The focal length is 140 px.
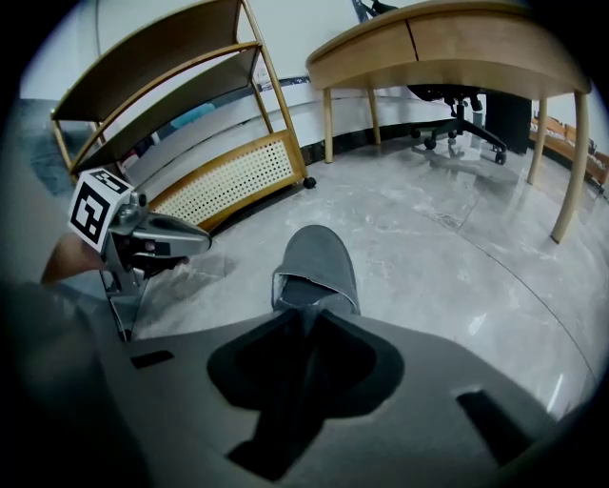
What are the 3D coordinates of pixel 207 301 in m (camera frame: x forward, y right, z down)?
(0.232, -0.192, 0.118)

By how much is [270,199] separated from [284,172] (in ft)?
0.423

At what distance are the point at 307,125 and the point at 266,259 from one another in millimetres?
682

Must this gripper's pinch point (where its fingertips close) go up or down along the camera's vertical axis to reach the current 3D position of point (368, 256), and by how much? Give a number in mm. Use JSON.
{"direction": "up", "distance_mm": 28}

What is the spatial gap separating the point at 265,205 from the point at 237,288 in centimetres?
30.8

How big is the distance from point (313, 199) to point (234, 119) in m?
0.493

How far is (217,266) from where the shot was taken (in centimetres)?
30.1

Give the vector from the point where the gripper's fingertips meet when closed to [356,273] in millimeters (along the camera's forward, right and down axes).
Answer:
(93, 78, -6)

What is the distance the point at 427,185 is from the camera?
1.014 feet

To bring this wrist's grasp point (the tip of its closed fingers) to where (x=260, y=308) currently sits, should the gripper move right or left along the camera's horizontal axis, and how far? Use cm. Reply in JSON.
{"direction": "left", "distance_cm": 6.4}

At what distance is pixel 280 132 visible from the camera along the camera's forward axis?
1.079ft

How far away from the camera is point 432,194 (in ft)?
0.903

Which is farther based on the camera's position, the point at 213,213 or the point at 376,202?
the point at 213,213

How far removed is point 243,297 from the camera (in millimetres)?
220

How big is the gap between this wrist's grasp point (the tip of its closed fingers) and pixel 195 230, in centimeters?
18.7

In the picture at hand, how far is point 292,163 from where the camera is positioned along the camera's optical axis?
15.32 inches

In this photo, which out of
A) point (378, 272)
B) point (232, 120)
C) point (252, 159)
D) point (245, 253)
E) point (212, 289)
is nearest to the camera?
point (378, 272)

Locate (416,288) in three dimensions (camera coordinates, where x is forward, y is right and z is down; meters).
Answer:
(0.155, 0.141, 0.062)

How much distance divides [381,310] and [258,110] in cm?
75.7

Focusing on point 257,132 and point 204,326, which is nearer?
point 204,326

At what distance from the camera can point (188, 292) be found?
0.865 ft

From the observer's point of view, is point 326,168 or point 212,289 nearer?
point 212,289

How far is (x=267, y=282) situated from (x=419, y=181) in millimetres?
466

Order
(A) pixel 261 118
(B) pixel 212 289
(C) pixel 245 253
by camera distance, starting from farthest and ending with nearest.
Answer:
(A) pixel 261 118, (C) pixel 245 253, (B) pixel 212 289

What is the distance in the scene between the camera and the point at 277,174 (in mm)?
389

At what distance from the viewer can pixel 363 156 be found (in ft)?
1.979

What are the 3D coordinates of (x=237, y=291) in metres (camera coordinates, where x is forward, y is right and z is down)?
(0.234, -0.125, 0.091)
